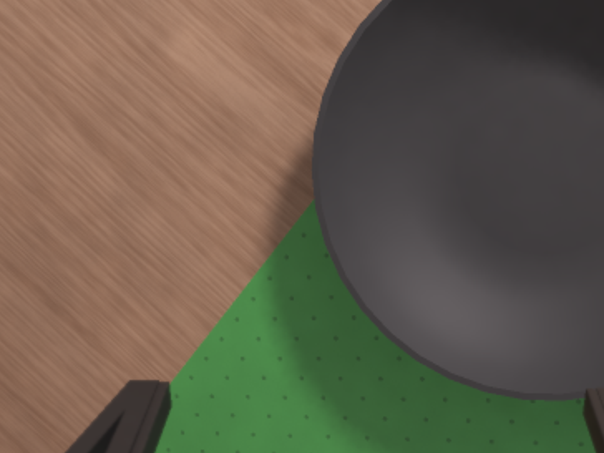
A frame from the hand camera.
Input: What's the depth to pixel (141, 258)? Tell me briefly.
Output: Close to 474mm.
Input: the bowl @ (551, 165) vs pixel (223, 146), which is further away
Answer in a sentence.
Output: It would be pixel (223, 146).
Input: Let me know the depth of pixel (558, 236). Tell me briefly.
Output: Roughly 388mm.
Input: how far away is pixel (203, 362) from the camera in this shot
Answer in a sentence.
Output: It's roughly 471mm from the lens.
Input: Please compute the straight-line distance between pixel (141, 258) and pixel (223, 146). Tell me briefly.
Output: Around 76mm.
